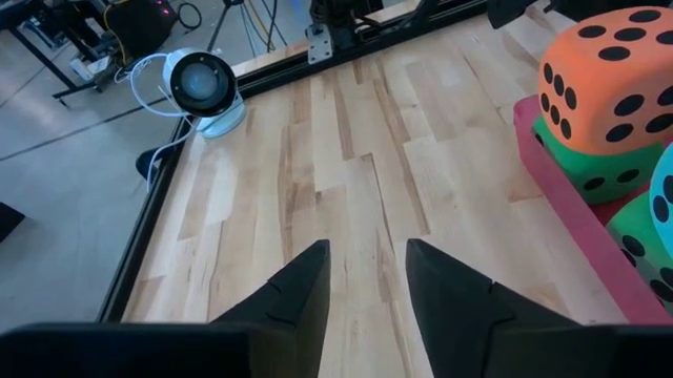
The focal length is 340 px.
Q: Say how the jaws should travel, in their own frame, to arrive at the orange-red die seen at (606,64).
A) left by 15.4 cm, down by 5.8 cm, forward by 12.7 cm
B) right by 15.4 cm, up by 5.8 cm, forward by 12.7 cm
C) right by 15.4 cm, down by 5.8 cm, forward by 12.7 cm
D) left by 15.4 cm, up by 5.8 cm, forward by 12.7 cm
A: B
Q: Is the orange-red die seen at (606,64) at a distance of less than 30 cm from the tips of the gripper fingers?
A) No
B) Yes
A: B
